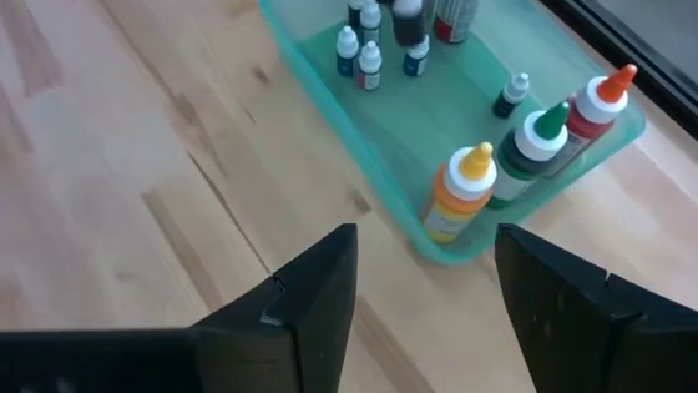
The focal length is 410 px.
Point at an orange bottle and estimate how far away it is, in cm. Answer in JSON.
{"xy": [466, 174], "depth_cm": 21.0}
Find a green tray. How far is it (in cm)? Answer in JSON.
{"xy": [403, 124], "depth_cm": 33.8}
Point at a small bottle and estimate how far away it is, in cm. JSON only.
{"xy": [516, 89], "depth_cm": 31.5}
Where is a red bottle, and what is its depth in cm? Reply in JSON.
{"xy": [461, 3], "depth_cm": 33.2}
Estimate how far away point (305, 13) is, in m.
0.343
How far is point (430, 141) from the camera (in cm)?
33.4
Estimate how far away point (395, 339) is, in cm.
27.1
